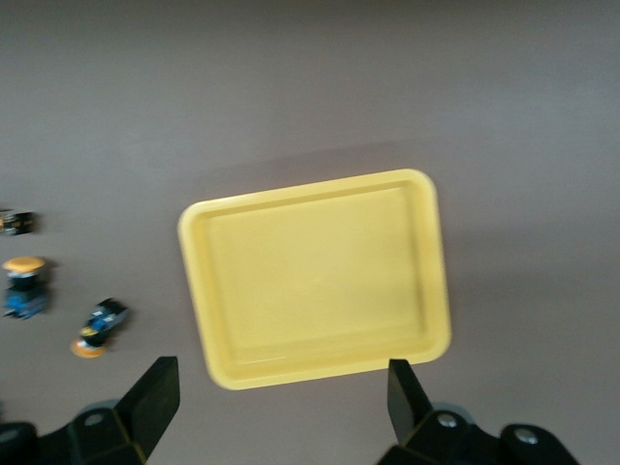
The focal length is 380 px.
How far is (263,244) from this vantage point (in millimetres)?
517

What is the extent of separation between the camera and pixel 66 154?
50.3 centimetres

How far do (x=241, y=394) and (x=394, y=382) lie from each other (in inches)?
18.53

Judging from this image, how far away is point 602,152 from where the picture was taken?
1.630 feet

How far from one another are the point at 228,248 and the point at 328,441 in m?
0.327

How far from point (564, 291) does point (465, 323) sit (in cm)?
14.5

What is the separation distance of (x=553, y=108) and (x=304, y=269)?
15.53 inches

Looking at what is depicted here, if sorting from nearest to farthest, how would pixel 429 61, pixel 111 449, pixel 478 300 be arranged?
1. pixel 111 449
2. pixel 429 61
3. pixel 478 300

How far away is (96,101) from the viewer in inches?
19.40

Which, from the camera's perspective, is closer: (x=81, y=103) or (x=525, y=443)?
(x=525, y=443)

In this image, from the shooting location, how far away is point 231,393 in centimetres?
55.1

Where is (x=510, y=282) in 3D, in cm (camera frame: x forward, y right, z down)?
(52.3, 27.7, 6.8)

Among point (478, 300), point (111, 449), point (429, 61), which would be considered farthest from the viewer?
point (478, 300)

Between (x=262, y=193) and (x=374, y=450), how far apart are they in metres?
0.419

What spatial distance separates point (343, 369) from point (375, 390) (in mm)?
72

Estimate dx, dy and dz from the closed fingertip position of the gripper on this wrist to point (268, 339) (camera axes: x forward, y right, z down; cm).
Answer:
(37.4, -5.2, 9.2)

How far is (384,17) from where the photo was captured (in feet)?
1.561

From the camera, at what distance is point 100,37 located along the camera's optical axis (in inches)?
18.96

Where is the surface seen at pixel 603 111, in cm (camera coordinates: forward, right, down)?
(48.9, 38.3, -16.1)

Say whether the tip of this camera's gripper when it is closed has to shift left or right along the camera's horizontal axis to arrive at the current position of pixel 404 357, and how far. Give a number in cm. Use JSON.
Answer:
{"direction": "right", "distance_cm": 13.7}

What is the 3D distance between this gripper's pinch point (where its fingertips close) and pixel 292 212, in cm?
35.8

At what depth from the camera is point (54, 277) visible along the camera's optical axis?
52.9 cm

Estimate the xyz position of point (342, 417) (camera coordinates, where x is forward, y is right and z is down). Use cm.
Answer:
(55.4, 4.5, 27.2)

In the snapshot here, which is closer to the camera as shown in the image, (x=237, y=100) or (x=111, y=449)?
(x=111, y=449)

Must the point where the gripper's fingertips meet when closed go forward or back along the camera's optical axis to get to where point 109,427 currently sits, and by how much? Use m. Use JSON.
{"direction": "back", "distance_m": 0.060}

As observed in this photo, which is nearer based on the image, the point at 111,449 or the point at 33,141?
the point at 111,449

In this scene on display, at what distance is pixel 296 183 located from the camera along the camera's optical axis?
506 mm
